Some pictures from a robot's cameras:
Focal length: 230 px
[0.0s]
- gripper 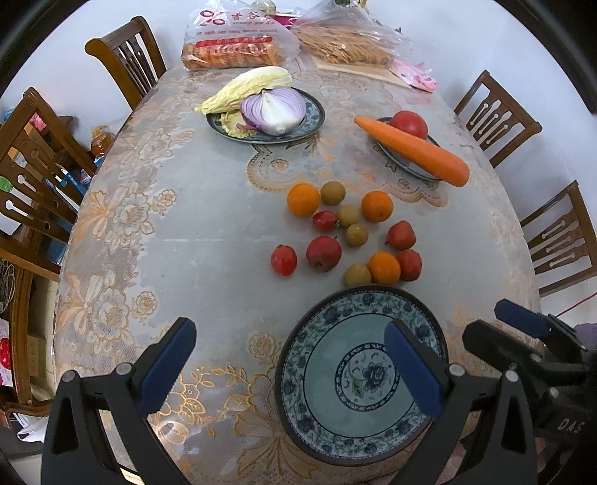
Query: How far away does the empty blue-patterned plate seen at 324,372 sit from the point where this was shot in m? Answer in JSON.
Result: {"estimate_m": 0.180}
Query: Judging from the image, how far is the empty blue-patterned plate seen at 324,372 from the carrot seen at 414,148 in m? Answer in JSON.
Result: {"estimate_m": 0.293}
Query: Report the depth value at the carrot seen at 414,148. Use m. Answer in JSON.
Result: {"estimate_m": 0.252}
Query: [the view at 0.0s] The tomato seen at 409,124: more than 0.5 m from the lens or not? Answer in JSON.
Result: {"estimate": false}
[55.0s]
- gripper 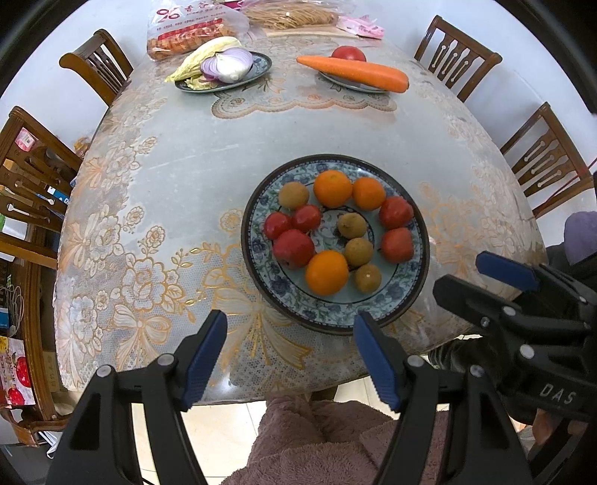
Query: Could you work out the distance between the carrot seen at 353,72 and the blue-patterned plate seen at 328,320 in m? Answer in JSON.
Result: {"estimate_m": 0.357}
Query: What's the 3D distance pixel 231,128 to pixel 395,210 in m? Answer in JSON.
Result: {"estimate_m": 0.224}
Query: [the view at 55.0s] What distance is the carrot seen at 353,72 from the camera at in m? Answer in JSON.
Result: {"estimate_m": 0.263}
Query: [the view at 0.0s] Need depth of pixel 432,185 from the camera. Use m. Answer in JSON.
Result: {"estimate_m": 0.293}
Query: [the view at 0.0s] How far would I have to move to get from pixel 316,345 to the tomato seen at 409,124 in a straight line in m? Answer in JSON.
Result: {"estimate_m": 0.333}
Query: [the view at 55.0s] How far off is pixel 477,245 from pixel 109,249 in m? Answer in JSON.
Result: {"estimate_m": 0.450}
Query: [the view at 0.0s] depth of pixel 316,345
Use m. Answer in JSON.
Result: {"estimate_m": 0.188}
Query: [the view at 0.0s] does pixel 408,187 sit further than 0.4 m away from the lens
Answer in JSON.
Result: {"estimate": false}
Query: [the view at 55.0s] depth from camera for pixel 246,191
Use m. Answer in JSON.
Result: {"estimate_m": 0.229}
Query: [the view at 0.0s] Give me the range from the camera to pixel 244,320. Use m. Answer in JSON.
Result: {"estimate_m": 0.198}
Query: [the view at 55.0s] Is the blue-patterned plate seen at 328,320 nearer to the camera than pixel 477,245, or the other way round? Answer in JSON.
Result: {"estimate": "blue-patterned plate seen at 328,320"}
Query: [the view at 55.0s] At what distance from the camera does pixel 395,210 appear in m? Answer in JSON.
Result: {"estimate_m": 0.188}
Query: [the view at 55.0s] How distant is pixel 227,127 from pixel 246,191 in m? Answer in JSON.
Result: {"estimate_m": 0.114}
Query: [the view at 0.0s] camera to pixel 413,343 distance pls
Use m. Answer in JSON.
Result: {"estimate_m": 0.083}
